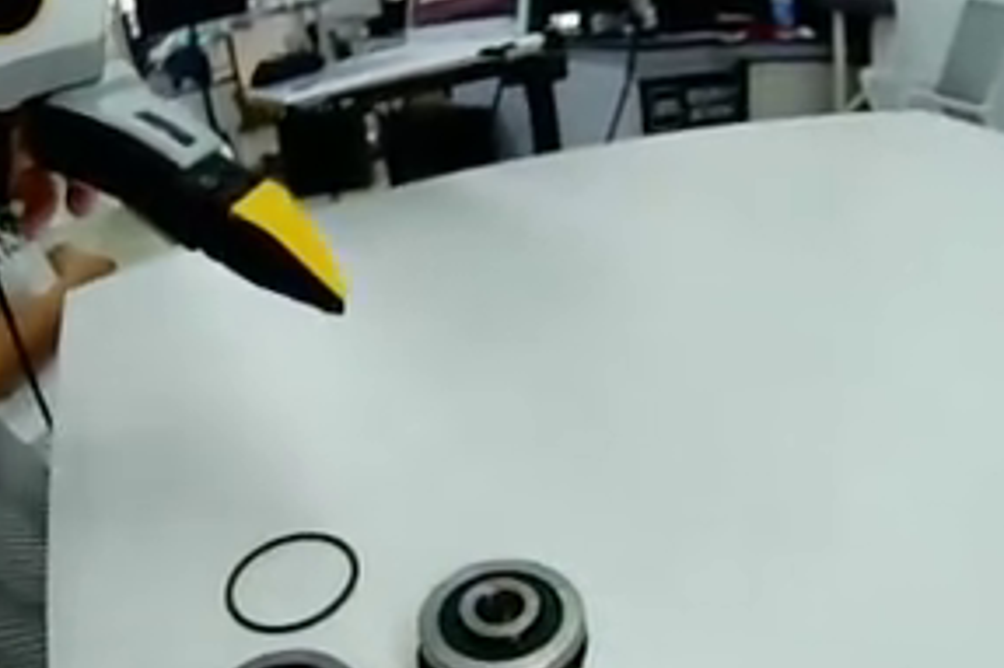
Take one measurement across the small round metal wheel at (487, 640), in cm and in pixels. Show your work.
True size ≈ 4.0 cm
Opposite edges: (421, 640), (585, 640)
Size in the image = 585 − 421 = 164 px
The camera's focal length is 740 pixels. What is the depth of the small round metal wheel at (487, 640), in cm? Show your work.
Depth = focal length × true size ÷ size in the image = 740 × 4.0 ÷ 164 = 18.0 cm
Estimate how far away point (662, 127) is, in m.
1.858
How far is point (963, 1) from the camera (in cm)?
140.5
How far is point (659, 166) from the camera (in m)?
0.580
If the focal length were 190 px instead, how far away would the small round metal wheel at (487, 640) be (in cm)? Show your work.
Depth = focal length × true size ÷ size in the image = 190 × 4.0 ÷ 164 = 4.6 cm
